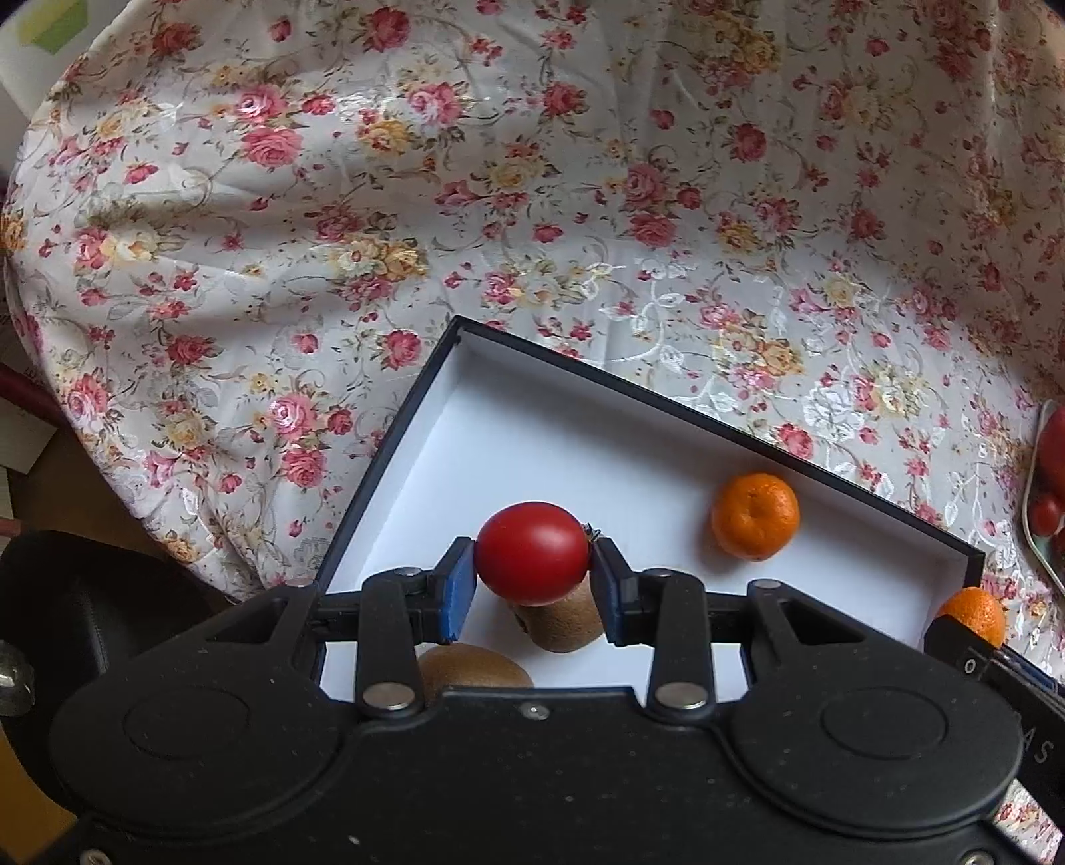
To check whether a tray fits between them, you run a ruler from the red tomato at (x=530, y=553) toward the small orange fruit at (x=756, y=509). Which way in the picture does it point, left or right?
right
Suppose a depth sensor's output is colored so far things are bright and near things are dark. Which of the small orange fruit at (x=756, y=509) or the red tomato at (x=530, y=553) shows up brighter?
the small orange fruit
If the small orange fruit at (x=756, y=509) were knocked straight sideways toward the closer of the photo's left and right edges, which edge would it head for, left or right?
right
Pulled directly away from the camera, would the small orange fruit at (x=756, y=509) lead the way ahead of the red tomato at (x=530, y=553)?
yes
